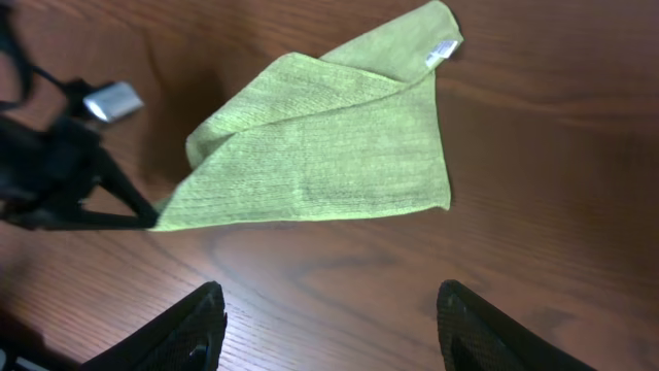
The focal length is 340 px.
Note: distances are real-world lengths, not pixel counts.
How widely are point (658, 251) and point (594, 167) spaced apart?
8.9cm

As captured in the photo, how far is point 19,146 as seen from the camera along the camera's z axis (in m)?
0.227

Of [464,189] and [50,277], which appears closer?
[464,189]

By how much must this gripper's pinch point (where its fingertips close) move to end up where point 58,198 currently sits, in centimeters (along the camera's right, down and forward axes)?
(-19.1, -2.5, 14.1)

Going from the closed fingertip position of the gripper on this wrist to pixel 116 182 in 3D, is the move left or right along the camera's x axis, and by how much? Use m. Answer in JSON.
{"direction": "left", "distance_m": 0.172}

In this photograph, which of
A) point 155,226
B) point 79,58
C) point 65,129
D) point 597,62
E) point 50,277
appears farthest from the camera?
point 79,58

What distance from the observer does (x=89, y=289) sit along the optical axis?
363 mm

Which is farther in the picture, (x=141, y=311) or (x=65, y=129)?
(x=141, y=311)

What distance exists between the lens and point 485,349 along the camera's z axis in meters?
0.068

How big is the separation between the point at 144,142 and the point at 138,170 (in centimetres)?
3.4

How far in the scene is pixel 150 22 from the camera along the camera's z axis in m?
0.428

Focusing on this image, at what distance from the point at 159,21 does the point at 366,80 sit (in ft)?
0.936

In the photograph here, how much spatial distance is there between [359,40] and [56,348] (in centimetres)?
46.9

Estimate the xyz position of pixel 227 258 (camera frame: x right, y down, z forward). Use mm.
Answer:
(-104, 77, 349)

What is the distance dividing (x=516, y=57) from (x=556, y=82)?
1.90 inches

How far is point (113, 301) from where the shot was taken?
356mm

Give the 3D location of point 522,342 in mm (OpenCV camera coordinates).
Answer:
(36, 29, 60)

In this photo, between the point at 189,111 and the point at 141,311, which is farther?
the point at 189,111

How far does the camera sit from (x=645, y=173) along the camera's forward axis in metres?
0.313

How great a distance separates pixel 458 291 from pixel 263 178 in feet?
0.947

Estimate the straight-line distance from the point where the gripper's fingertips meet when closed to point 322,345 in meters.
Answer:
0.255

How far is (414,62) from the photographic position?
360mm

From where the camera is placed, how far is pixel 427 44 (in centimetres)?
36.1

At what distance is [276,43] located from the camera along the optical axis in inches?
15.60

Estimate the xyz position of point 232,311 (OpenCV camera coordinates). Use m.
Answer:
(-0.095, 0.129, 0.337)

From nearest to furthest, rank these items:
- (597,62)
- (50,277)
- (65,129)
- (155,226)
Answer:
(65,129) → (155,226) → (597,62) → (50,277)

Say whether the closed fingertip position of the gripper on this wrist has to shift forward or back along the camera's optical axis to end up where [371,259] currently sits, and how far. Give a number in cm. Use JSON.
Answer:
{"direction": "forward", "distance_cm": 23.5}
